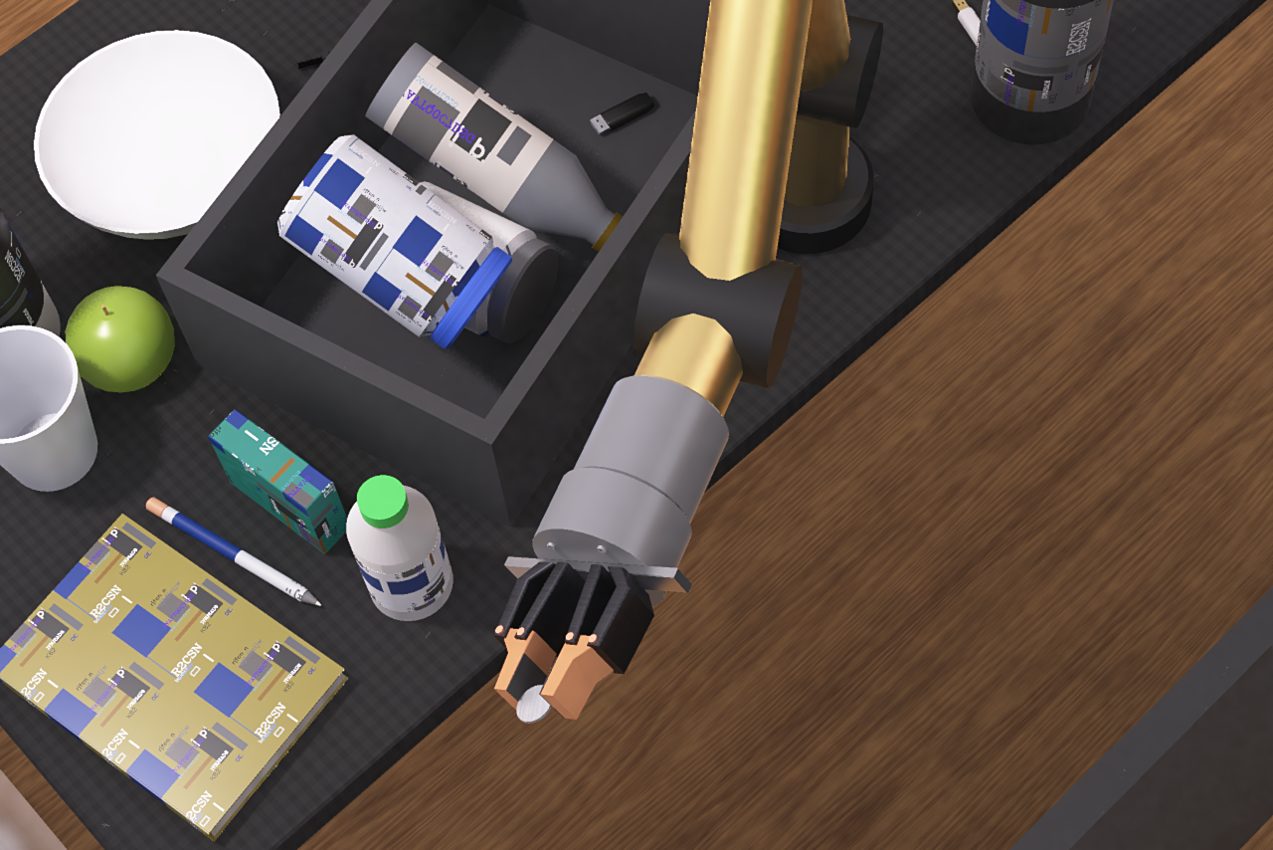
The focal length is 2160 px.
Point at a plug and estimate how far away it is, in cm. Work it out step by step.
Location: (623, 113)
Edge pixels: (594, 128), (651, 99)
Apparent size = √((651 - 594)² + (128 - 99)²) = 64 px
True size ≈ 4.7 cm
Distance from the camera = focal length · true size / apparent size = 2160 · 4.7 / 64 = 158.6 cm
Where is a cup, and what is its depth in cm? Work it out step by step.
Location: (34, 402)
Edge pixels: (48, 331), (48, 491)
Apparent size = 491 - 331 = 160 px
True size ≈ 11.2 cm
Distance from the camera = focal length · true size / apparent size = 2160 · 11.2 / 160 = 151.2 cm
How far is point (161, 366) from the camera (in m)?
1.483
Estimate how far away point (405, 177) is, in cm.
138.8
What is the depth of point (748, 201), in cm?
116.6
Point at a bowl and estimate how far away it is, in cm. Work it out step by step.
Location: (152, 131)
Edge pixels: (77, 217), (218, 37)
Apparent size = √((218 - 77)² + (217 - 37)²) = 229 px
True size ≈ 16.9 cm
Distance from the camera = focal length · true size / apparent size = 2160 · 16.9 / 229 = 159.4 cm
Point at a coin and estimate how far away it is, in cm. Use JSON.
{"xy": [532, 706], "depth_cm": 109.0}
